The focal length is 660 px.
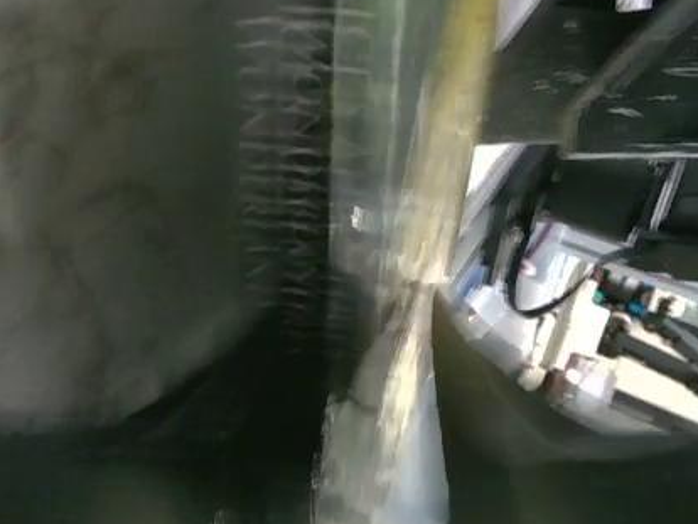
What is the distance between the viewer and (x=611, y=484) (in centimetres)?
4.0

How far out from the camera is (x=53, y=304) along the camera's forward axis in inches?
3.96

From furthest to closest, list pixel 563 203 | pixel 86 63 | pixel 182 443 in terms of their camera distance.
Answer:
1. pixel 563 203
2. pixel 86 63
3. pixel 182 443

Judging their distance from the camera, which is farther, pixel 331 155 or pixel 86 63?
pixel 331 155

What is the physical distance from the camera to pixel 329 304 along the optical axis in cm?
12.4

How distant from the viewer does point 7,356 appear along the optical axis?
96 millimetres

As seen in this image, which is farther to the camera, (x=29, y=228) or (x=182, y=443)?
(x=29, y=228)

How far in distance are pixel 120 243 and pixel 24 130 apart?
0.028 m

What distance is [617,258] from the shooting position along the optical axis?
15.85 inches

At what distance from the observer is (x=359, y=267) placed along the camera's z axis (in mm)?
120

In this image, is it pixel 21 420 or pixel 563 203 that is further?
pixel 563 203

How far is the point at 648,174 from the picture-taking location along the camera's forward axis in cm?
38.5

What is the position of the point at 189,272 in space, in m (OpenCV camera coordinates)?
(-0.030, 0.002, 0.126)

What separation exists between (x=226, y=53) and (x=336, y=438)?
7.4cm

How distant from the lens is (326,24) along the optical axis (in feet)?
0.342

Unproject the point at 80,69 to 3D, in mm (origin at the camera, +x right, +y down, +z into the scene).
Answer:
(-37, -26, 88)

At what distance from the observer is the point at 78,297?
4.11 inches

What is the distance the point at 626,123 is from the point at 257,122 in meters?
0.106

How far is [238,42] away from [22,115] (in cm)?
3.9

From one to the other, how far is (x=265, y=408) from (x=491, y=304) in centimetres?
34.0

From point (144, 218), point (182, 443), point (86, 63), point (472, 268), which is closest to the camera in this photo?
point (182, 443)

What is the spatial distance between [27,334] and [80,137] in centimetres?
3.0

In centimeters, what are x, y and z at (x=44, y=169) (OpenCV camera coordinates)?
(-4.2, -1.3, 9.0)
